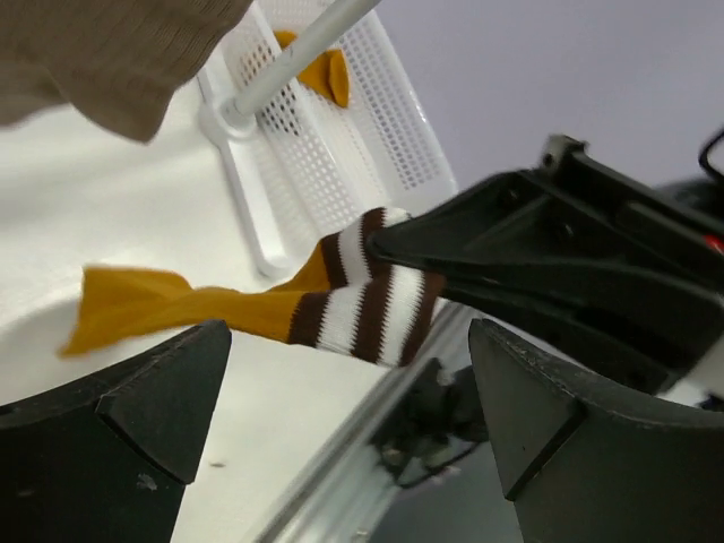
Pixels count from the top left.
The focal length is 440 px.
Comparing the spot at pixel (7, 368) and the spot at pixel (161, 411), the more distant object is the spot at pixel (7, 368).
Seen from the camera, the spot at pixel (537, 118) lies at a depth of 67.6 centimetres.
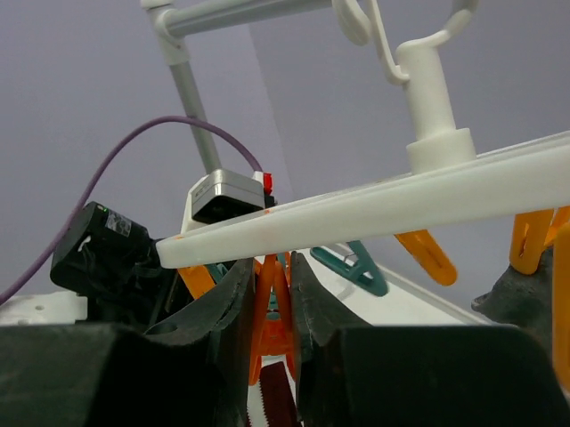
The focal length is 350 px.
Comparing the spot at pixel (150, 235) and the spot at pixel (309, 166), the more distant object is the spot at pixel (309, 166).
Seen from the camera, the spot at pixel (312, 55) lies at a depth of 61.6 centimetres.
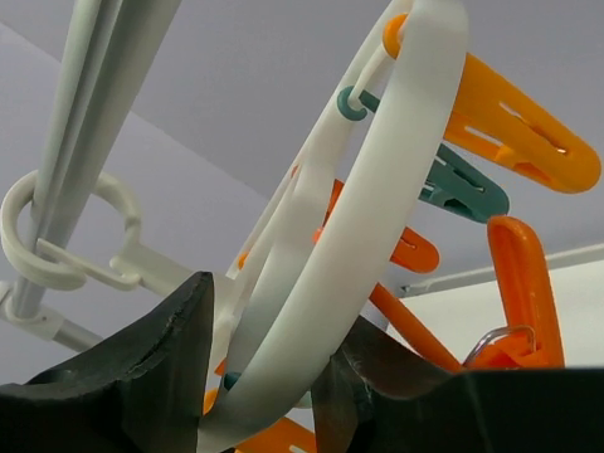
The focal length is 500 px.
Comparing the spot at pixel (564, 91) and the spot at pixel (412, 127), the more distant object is the spot at pixel (564, 91).
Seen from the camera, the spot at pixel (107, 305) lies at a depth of 67.7 centimetres.
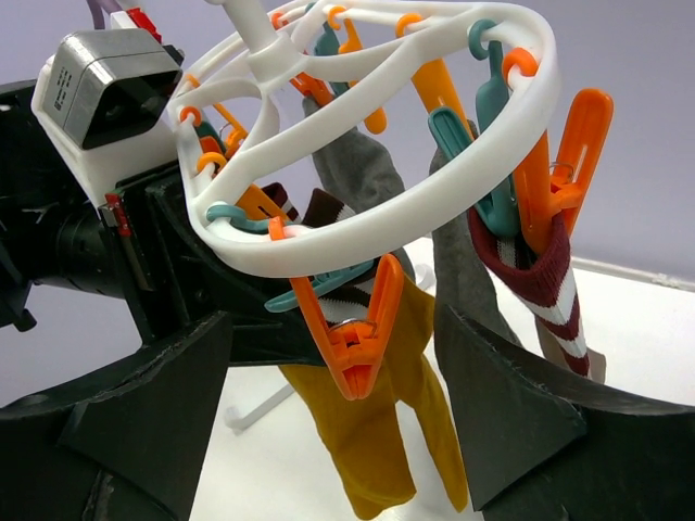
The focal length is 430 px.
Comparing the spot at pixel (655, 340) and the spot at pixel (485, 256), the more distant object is the spot at pixel (655, 340).
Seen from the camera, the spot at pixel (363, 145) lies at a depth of 25.9 centimetres.
